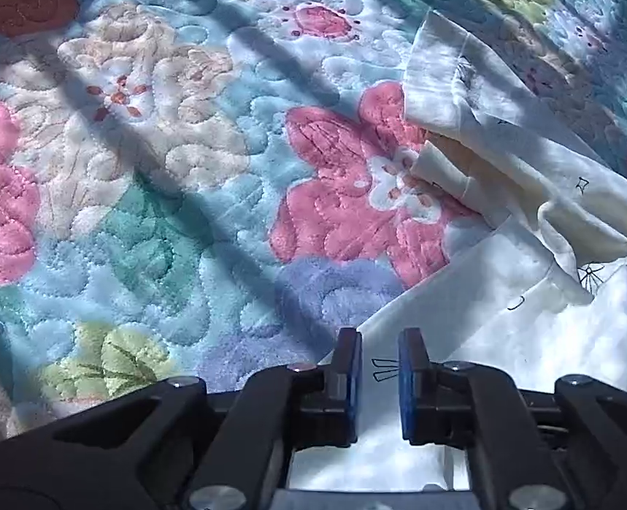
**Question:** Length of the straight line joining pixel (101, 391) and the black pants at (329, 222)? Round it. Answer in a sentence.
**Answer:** No black pants in view, so I can't say.

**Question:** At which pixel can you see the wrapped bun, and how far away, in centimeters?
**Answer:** I don't see a wrapped bun.

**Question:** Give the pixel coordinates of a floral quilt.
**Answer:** (134, 173)

